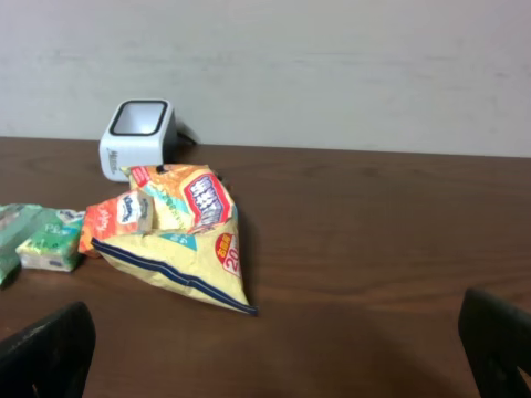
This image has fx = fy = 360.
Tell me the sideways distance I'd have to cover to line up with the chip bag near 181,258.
left: 6.8 centimetres
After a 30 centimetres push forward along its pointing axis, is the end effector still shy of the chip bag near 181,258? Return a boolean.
false
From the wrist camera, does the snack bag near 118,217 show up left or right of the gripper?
left
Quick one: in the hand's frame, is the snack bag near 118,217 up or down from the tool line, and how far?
down: 9.1 centimetres
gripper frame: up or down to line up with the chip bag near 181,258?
down
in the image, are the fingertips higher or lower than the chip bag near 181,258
lower
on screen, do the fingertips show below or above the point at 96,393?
above
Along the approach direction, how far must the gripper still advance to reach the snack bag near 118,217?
approximately 23.7 centimetres
